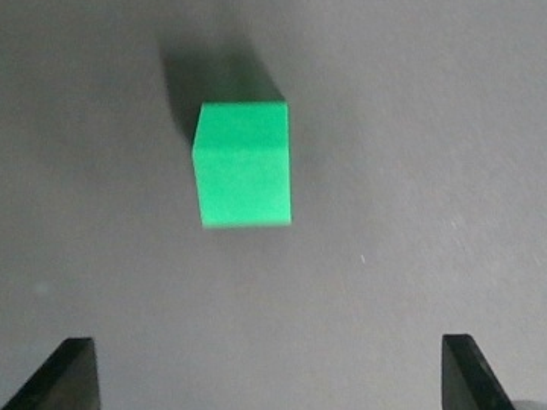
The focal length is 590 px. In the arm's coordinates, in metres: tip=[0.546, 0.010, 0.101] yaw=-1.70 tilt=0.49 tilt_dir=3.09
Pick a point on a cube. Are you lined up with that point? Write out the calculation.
Cube: pixel (245, 166)
Going straight down, the gripper lands at: (271, 213)
Gap right in the image ≈ -0.008 m
Gap up in the image ≈ 0.022 m
Image right, in the arm's axes = (cos(yaw), sin(yaw)) = (cos(-1.70), sin(-1.70)) = (-0.129, -0.992)
Image up, in the arm's axes = (-sin(yaw), cos(yaw)) = (0.992, -0.129)
Move = gap right × image right + gap up × image up = -0.008 × (-0.129, -0.992) + 0.022 × (0.992, -0.129) = (0.023, 0.005) m
Target = tip + move = (0.546, 0.010) + (0.023, 0.005) = (0.569, 0.015) m
Length of the move = √(0.023² + 0.005²) = 0.024 m
Lined up (within 0.02 m)? 0.024 ≥ 0.02, so no
